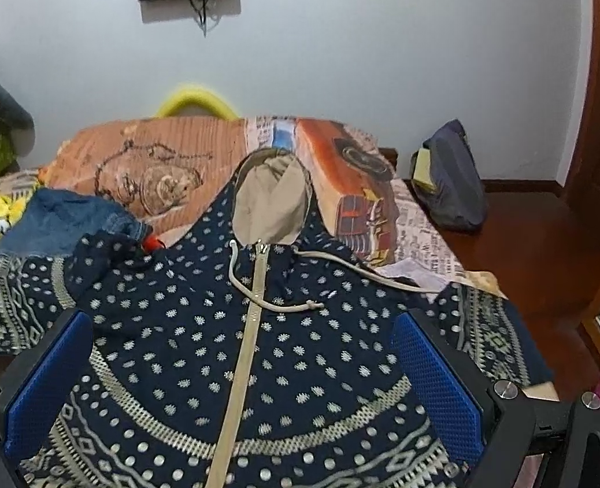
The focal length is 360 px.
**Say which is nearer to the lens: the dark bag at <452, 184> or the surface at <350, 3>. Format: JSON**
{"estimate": "surface at <350, 3>"}

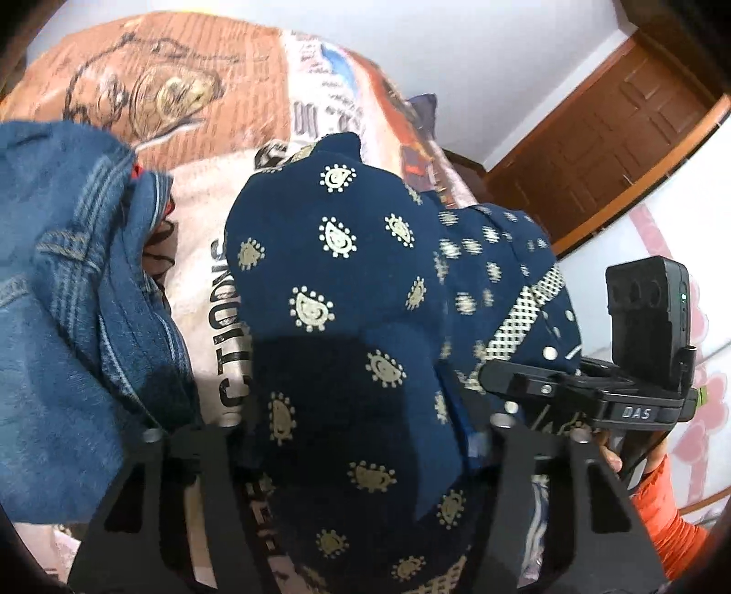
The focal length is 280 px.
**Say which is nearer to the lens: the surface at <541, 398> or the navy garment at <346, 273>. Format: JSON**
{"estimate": "navy garment at <346, 273>"}

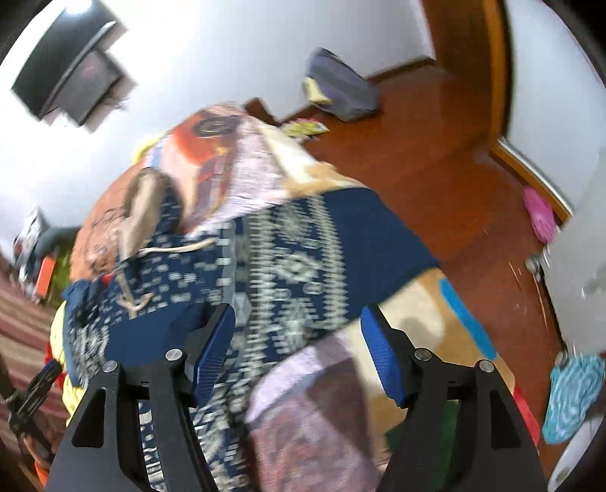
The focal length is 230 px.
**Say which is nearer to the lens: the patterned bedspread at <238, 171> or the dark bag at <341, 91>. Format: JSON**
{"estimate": "patterned bedspread"}

